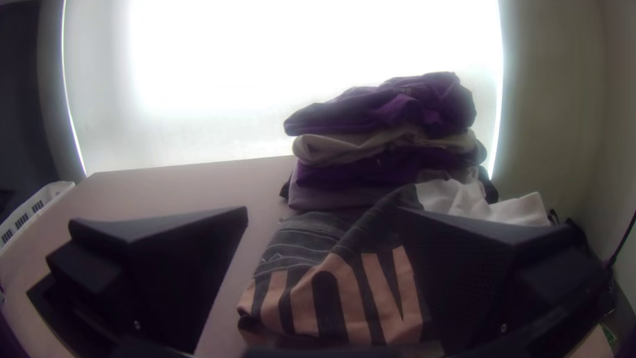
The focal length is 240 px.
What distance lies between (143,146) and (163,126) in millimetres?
146

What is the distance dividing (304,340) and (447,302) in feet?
0.372

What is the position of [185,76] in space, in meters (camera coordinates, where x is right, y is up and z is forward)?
(-0.418, 0.307, 0.615)

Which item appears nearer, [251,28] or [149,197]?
[149,197]

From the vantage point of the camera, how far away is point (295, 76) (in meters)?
0.612

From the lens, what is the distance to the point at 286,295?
0.504 ft

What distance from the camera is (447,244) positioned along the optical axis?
6.6 centimetres

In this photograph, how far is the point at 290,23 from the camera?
21.55 inches

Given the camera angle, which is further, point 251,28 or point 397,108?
point 251,28

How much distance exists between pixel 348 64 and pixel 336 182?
0.414 m

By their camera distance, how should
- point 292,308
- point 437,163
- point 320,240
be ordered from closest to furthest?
1. point 292,308
2. point 320,240
3. point 437,163

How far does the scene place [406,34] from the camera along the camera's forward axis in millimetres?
542

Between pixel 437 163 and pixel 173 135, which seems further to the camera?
pixel 173 135

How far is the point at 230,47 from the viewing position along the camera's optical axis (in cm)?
57.8

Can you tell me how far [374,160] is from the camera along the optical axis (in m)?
0.314

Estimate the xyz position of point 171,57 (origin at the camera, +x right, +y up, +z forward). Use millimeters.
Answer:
(-477, 374, 586)

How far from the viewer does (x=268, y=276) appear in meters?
0.181

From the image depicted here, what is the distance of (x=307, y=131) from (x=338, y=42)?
392mm

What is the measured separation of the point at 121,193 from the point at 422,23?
0.943 m

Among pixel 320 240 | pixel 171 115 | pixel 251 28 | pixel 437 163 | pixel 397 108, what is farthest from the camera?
pixel 171 115

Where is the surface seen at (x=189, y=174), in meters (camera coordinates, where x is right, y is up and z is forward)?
(-0.319, 0.003, 0.534)

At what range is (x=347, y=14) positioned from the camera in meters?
0.530

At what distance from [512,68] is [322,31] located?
63.1 cm
